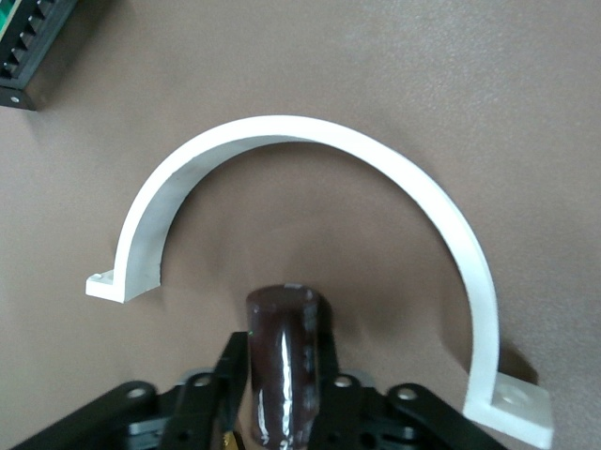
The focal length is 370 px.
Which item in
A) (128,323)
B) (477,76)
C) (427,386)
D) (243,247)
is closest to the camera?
(477,76)

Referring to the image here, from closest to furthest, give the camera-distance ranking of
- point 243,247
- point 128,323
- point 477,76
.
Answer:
point 477,76
point 243,247
point 128,323

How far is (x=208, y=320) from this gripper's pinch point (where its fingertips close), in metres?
0.044

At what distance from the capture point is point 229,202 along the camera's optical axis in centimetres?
16.7

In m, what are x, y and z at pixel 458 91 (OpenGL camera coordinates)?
(0.054, 0.048, -0.126)

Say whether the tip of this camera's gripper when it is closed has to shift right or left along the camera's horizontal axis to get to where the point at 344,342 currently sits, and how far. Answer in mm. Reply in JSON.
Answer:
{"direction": "right", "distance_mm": 28}

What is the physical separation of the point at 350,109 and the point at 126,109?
0.114 m

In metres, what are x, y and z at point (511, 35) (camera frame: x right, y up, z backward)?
(0.068, 0.064, -0.118)

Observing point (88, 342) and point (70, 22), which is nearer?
point (70, 22)

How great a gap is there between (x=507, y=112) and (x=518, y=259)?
51mm

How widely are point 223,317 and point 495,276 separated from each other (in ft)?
0.400

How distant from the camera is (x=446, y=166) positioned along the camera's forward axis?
13.2 cm

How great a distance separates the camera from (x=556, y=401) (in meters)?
0.131

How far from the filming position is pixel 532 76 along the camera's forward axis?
11.8 cm

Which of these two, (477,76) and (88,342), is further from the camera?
(88,342)

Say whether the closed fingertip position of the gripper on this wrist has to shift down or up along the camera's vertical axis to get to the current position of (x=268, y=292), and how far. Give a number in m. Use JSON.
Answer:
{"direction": "up", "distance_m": 0.036}

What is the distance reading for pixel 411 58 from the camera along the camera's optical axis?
13.0 cm

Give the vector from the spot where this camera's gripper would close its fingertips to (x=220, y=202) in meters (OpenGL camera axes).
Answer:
(-0.028, 0.074, -0.005)

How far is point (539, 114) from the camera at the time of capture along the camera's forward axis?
0.119 meters

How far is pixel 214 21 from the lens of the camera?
15.6cm

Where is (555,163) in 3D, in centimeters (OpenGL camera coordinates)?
(8.4, 2.2, -12.0)

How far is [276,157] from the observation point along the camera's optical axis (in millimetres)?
156

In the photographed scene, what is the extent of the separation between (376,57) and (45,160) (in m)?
0.191

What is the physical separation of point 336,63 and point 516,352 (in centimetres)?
12.8

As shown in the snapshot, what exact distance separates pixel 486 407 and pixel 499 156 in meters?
0.084

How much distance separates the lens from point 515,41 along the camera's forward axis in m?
0.118
